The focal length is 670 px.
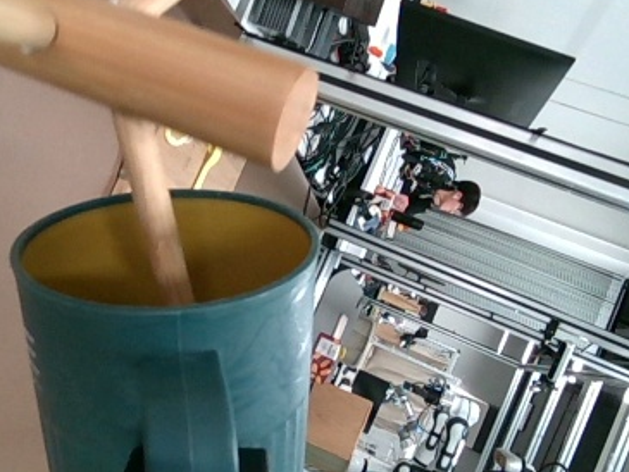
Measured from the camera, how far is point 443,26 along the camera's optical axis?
1.220 meters

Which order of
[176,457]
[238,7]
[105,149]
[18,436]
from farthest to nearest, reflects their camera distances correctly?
1. [238,7]
2. [18,436]
3. [105,149]
4. [176,457]

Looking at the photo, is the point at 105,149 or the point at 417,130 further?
the point at 417,130

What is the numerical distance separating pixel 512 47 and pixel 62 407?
1.169 metres

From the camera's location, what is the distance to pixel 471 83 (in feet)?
4.485

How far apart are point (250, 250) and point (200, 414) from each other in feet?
0.245

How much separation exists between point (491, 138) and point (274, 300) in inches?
25.67

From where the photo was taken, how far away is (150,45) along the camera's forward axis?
143mm

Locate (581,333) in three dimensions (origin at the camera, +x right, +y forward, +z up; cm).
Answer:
(71.5, 189.2, -26.3)

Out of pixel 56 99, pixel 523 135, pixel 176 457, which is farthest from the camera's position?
pixel 523 135

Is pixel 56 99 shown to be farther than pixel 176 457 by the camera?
Yes

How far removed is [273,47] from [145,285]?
0.648m

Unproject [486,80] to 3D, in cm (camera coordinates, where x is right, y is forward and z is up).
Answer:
(32.8, 132.8, 30.1)

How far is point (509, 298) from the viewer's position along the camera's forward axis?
1873 millimetres

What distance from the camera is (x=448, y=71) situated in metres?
1.360

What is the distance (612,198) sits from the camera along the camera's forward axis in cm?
74.0

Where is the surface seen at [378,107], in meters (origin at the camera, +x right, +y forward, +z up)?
(0.071, 0.780, 0.148)

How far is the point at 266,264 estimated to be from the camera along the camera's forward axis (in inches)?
7.87

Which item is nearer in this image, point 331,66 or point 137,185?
point 137,185

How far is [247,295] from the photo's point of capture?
151mm

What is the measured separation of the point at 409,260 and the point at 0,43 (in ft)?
5.926

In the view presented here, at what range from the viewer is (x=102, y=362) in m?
0.145
